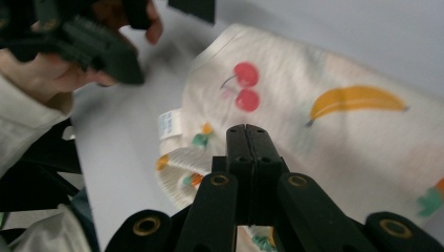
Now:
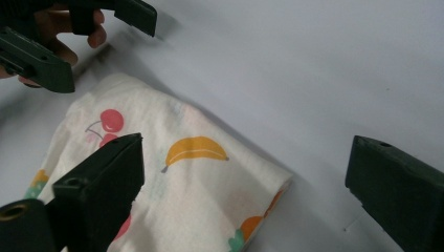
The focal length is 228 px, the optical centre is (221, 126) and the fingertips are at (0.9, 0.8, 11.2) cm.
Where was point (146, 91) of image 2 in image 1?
[279, 39]
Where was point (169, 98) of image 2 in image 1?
[306, 44]
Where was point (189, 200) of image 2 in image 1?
[347, 155]
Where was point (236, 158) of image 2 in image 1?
[420, 107]
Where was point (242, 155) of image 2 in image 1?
[430, 103]
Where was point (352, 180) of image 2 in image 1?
out of view
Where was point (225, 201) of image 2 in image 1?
[406, 156]
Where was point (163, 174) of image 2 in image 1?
[308, 129]
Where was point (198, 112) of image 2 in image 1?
[346, 59]
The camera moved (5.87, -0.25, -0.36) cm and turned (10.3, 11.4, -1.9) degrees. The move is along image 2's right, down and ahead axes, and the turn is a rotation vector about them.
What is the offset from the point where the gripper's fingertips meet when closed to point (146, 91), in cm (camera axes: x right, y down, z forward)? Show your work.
Match in image 1: (279, 39)
Lens distortion: small
Corrected for the turn = (279, 39) rotated by (-10.3, -11.4, 1.9) degrees = (233, 86)
Shift in x = 233 - 146 = 87 px
Pixels from centre = 233 - 221 = 12 px
Depth = (focal length * move right - pixels from centre * move ahead) / shift = (228 * 5.87 - 12 * (-0.36)) / 87 = (1338.36 - (-4.32)) / 87 = 1342.68 / 87 = 15.4 cm
Right of the camera = (x - centre x) * depth / focal length = (146 - 221) * 15.4 / 228 = -5.1 cm
Down from the camera = (y - centre y) * depth / focal length = (91 - 126) * 15.4 / 228 = -2.4 cm
From the fingertips = (right, down, depth) - fingertips = (-5.1, -2.4, 15.4) - (0.9, 0.8, 11.2) = (-6.0, -3.2, 4.2) cm
Between the fingers? no
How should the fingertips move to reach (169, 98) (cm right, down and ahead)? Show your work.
Match in image 1: (306, 44)
Lens distortion: small
Corrected for the turn = (306, 44) rotated by (-10.3, -11.4, 1.9) degrees = (256, 93)
Shift in x = 256 - 169 = 87 px
Pixels from centre = 256 - 221 = 35 px
Depth = (focal length * move right - pixels from centre * move ahead) / shift = (228 * 5.87 - 35 * (-0.36)) / 87 = (1338.36 - (-12.6)) / 87 = 1350.96 / 87 = 15.5 cm
Right of the camera = (x - centre x) * depth / focal length = (169 - 221) * 15.5 / 228 = -3.5 cm
Down from the camera = (y - centre y) * depth / focal length = (98 - 126) * 15.5 / 228 = -1.9 cm
From the fingertips = (right, down, depth) - fingertips = (-3.5, -1.9, 15.5) - (0.9, 0.8, 11.2) = (-4.4, -2.7, 4.3) cm
Between the fingers? no
